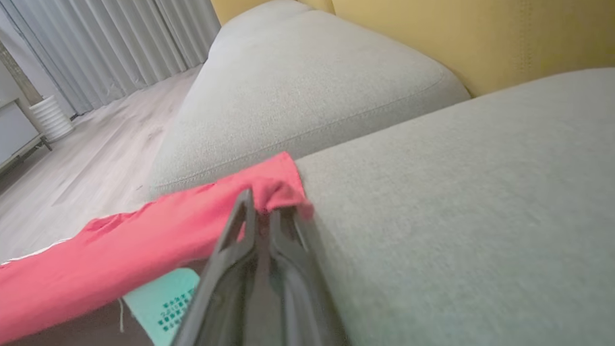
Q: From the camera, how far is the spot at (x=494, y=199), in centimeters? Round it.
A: 23 centimeters
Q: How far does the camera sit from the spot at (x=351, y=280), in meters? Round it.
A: 0.20 meters
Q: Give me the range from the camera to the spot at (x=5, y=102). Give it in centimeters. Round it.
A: 216 centimeters
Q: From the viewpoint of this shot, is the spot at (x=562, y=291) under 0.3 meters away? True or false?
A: true
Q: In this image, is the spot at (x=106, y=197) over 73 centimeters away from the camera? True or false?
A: true
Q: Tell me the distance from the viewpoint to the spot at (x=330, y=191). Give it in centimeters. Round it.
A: 29 centimeters
